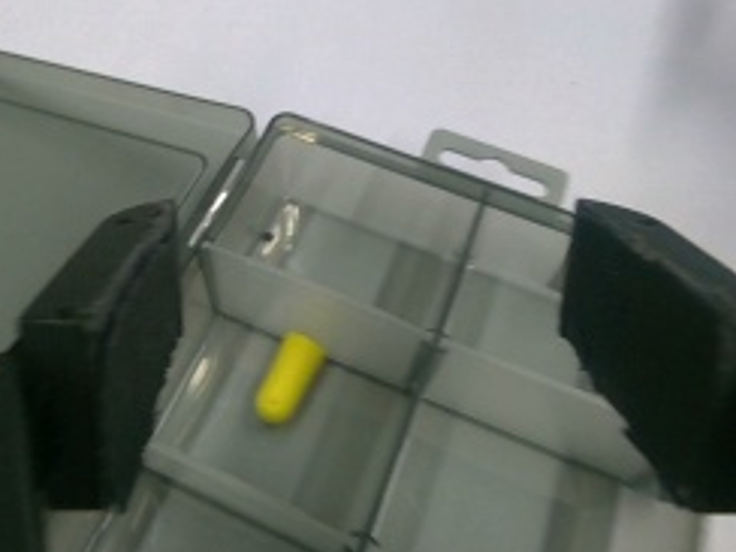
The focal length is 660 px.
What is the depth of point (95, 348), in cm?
6.7
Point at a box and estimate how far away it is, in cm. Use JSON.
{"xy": [499, 236], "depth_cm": 19.4}
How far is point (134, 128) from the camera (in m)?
0.220
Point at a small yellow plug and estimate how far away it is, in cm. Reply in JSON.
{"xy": [288, 378], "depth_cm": 18.2}
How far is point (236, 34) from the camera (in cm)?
27.3
